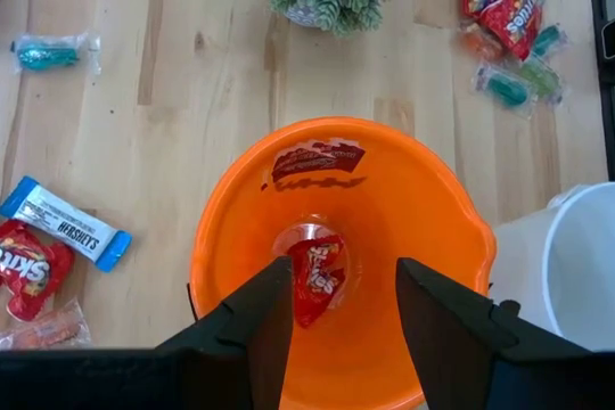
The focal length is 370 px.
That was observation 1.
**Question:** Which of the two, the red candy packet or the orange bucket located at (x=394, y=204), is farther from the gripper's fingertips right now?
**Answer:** the red candy packet

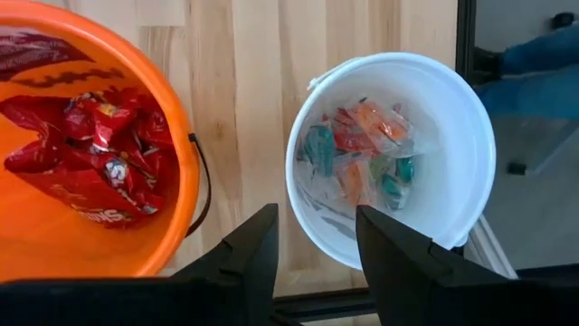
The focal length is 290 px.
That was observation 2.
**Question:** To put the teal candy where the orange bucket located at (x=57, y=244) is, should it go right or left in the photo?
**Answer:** left

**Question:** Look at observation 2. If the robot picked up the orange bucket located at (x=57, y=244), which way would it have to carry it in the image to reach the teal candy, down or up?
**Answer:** up

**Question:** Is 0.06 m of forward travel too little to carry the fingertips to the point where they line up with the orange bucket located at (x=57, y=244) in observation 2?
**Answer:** yes

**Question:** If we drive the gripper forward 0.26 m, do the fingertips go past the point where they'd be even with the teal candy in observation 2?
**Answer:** yes

